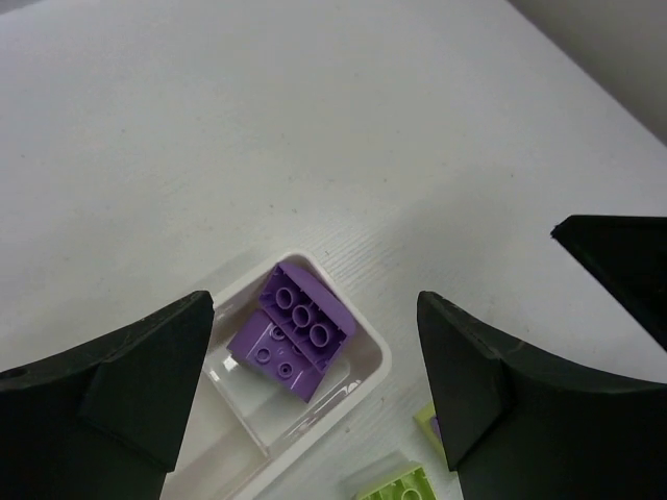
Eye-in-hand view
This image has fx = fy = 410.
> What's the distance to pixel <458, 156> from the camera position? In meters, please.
~0.377 m
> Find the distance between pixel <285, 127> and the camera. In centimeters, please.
~35.8 cm
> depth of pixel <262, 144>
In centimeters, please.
~34.9 cm
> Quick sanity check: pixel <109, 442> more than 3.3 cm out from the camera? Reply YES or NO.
YES
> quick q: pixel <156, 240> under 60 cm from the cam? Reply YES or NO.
YES
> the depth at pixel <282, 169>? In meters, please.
~0.343 m
